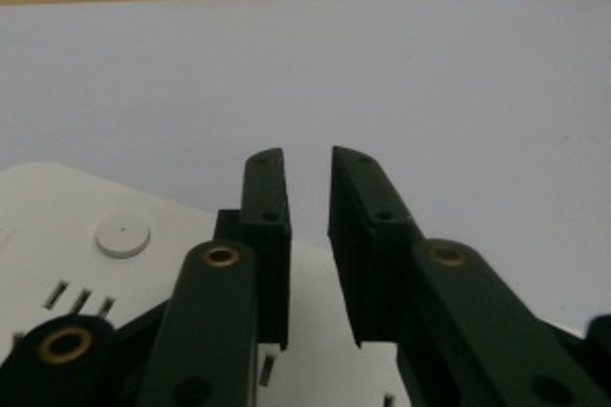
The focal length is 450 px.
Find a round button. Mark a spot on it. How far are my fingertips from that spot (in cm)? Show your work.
Where the fingertips would meet: pixel (299, 190), depth ≈ 11.4 cm
Round button: pixel (124, 229), depth ≈ 12.3 cm
Ahead = object depth − fingertip depth = 12.3 − 11.4 = 0.9 cm
Right of the fingertips ≈ -4.7 cm
Down from the fingertips ≈ 1.1 cm
Total distance = √(ahead² + right² + down²) = √(0.9² + (-4.7)² + 1.1²) = 4.9 cm
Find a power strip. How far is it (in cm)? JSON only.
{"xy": [60, 243], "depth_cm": 11.9}
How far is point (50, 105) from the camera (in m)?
0.203
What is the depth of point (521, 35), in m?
0.330
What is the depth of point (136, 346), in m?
0.062
